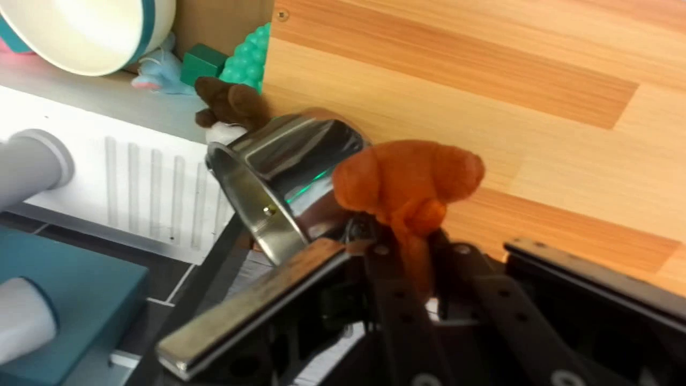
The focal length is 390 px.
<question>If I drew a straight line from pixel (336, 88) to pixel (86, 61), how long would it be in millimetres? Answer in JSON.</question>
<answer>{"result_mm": 213}</answer>
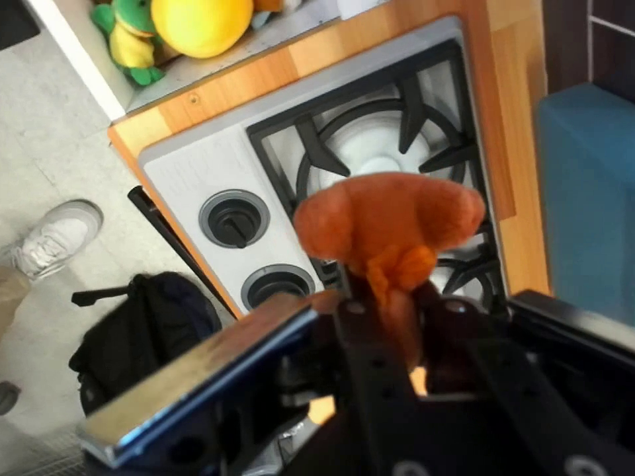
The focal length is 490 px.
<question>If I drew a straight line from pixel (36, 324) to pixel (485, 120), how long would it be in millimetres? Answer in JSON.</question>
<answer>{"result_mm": 1152}</answer>
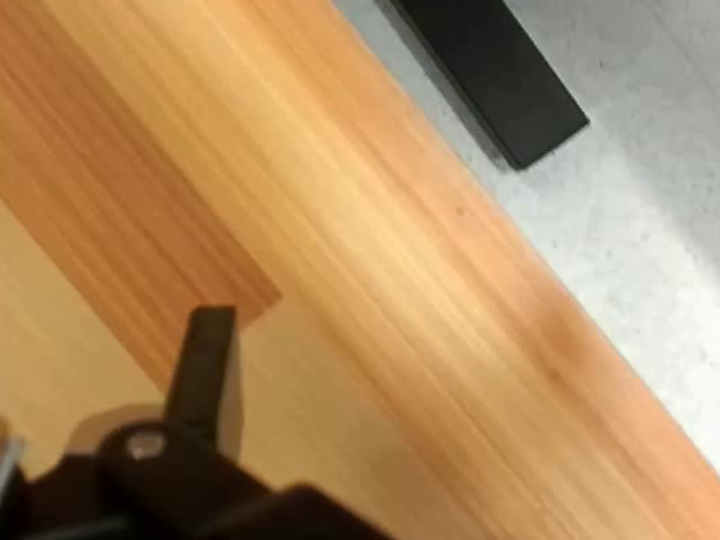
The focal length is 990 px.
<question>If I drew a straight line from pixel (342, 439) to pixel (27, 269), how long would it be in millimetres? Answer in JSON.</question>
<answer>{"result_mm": 79}</answer>
